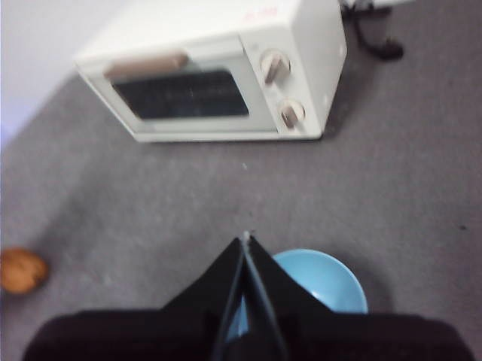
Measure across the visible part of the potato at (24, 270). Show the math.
Actual span ≈ 6.7 cm
Endpoints: (24, 248), (24, 293)
Apparent span = 293 - 248 = 45 px
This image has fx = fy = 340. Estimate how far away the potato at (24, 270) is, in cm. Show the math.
Depth = focal length × actual span / apparent span = 340 × 6.7 / 45 = 50.6 cm
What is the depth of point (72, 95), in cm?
92.4
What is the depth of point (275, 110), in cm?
46.2
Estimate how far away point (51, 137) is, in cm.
81.1
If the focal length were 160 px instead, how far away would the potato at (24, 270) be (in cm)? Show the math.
Depth = focal length × actual span / apparent span = 160 × 6.7 / 45 = 23.8 cm
